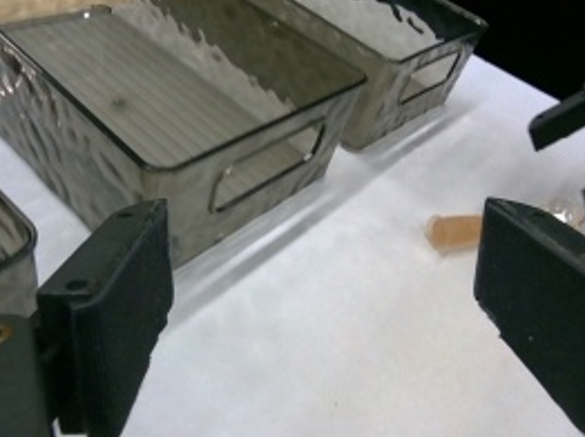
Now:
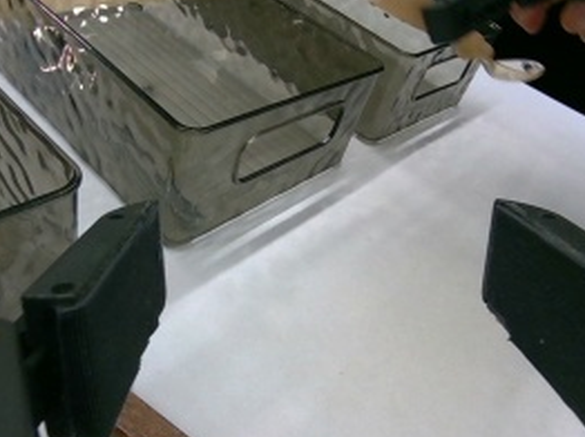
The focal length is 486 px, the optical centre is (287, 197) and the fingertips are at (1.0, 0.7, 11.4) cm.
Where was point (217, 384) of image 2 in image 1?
[199, 436]
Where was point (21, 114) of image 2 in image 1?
out of view
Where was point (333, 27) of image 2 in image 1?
[312, 34]
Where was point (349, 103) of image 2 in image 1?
[331, 119]
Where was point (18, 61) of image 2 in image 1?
out of view
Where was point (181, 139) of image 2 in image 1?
[150, 179]
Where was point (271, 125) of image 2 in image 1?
[248, 153]
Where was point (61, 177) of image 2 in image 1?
[15, 235]
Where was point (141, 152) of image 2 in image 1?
[109, 186]
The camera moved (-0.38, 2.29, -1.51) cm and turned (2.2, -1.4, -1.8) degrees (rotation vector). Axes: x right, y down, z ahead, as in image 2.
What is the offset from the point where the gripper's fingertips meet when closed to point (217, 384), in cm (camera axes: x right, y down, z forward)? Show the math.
In image 1: (199, 436)
Lens distortion: small
Without the rotation = (199, 436) rotated by (-2.2, 1.4, 1.8) degrees = (202, 456)
Shift in y = 456 − 384 = 72 px
Pixels from centre = 456 − 197 = 259 px
Depth = (focal length × move down − pixels from centre × move ahead) / shift = (486 × 2.29 − 259 × (-1.51)) / 72 = (1112.94 − (-391.09)) / 72 = 1504.03 / 72 = 20.9 cm
Right of the camera = (x − centre x) × depth / focal length = (217 − 287) × 20.9 / 486 = -3.0 cm
Down from the camera = (y − centre y) × depth / focal length = (384 − 197) × 20.9 / 486 = 8.0 cm
Offset = (right, down, depth) − fingertips = (-3.0, 8.0, 20.9) − (1.0, 0.7, 11.4) = (-4.0, 7.3, 9.5) cm
Between the fingers? no
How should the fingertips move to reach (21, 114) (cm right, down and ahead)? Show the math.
In image 1: out of view, so can't triangulate
Estimated depth ≈ 18.1 cm
Right of the camera = (x − centre x) × depth / focal length = (21 − 287) × 18.1 / 486 = -9.9 cm
Down from the camera = (y − centre y) × depth / focal length = (114 − 197) × 18.1 / 486 = -3.1 cm
Offset = (right, down, depth) − fingertips = (-9.9, -3.1, 18.1) − (1.0, 0.7, 11.4) = (-10.9, -3.8, 6.7) cm
Between the fingers? no
